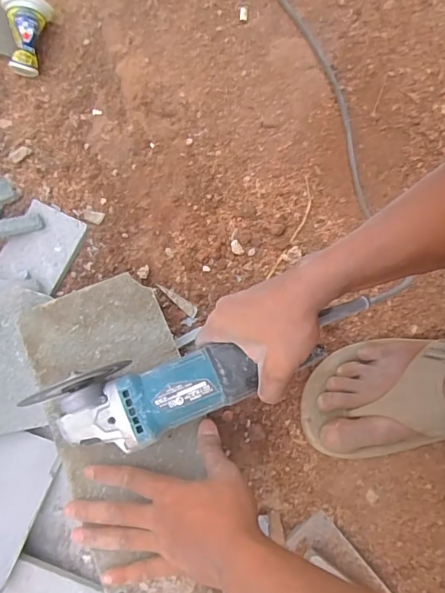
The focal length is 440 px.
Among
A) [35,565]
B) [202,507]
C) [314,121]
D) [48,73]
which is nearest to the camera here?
[202,507]

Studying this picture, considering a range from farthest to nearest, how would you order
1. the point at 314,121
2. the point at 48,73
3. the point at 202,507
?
the point at 48,73
the point at 314,121
the point at 202,507

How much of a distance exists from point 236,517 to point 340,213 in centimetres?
37.7

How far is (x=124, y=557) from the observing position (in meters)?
0.409

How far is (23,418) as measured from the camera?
48.7cm

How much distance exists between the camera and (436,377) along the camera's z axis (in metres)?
0.438

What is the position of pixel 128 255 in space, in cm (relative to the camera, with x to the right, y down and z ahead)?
(-12.1, -5.3, 56.5)

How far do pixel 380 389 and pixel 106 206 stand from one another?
1.285 ft

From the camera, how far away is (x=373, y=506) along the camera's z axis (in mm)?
497

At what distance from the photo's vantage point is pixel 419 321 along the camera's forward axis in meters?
0.516

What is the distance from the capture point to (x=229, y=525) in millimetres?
354

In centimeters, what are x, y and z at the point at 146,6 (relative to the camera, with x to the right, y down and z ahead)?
(-10.4, -39.6, 61.0)

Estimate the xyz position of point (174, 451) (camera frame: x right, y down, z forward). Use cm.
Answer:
(-4.9, 15.8, 44.6)

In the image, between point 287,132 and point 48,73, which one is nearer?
point 287,132

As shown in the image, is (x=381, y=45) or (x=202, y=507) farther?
(x=381, y=45)

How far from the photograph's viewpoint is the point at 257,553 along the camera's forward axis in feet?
1.070

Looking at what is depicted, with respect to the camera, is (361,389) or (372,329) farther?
(372,329)

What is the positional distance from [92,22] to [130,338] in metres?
0.462

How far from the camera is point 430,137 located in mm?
555

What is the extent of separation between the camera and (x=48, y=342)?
18.62 inches

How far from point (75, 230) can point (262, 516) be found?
40.9 cm

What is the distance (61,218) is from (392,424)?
454 millimetres

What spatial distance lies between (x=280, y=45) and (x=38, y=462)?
1.925 feet
